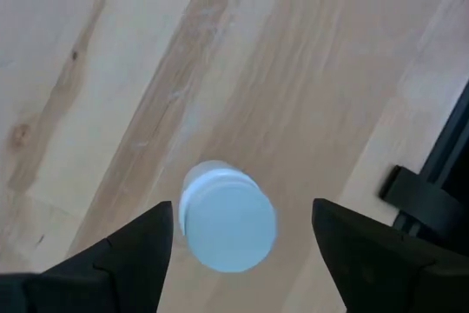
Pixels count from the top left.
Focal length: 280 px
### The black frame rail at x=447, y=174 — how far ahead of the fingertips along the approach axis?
0.089 meters

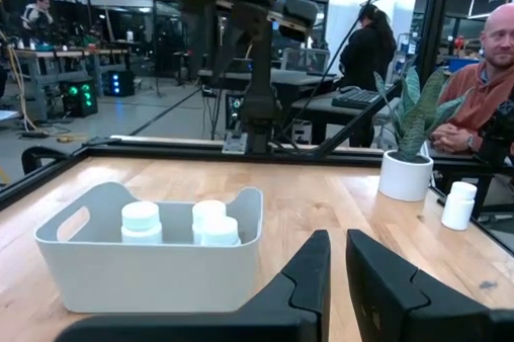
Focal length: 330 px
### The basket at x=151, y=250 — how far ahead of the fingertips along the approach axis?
0.145 meters

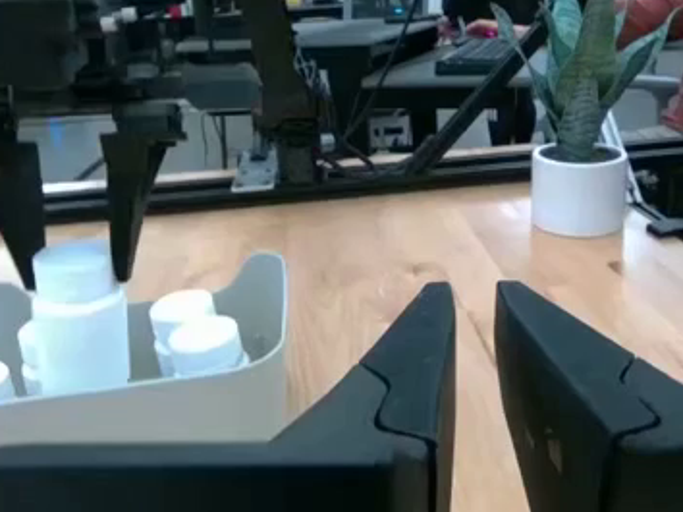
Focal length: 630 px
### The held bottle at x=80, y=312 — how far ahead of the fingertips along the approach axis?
0.162 meters

